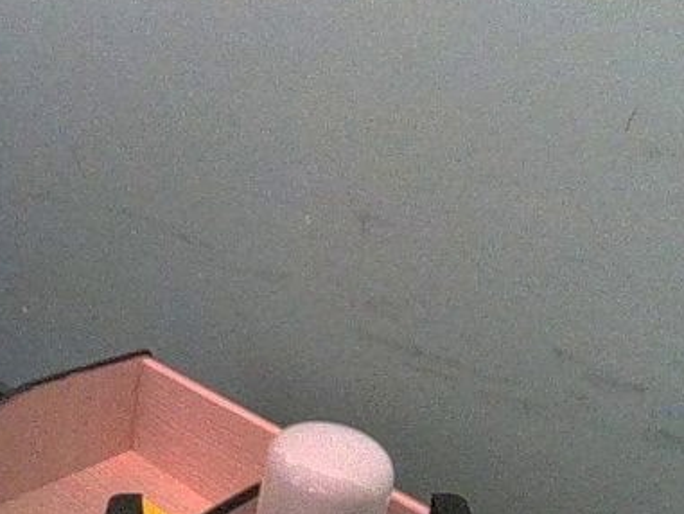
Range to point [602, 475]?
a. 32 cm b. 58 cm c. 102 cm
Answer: a
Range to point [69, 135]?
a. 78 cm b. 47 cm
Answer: b
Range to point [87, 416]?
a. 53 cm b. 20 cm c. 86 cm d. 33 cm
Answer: d
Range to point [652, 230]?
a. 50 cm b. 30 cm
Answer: b
